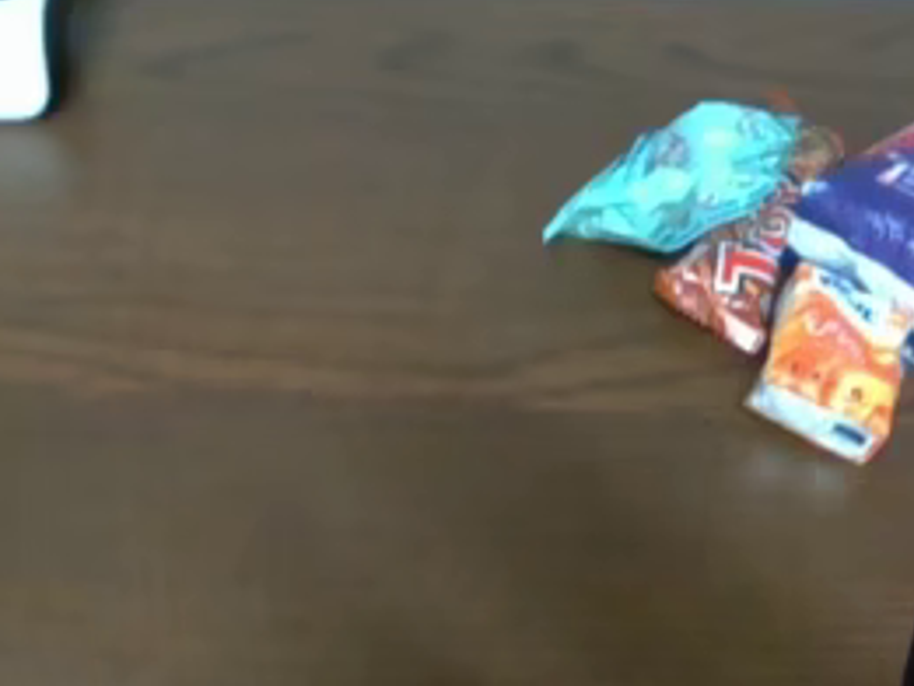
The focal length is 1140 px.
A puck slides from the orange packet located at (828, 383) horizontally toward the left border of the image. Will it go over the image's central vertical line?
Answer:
yes
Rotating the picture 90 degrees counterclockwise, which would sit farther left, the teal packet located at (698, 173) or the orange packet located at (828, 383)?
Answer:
the teal packet
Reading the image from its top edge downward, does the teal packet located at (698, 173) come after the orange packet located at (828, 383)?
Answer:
no
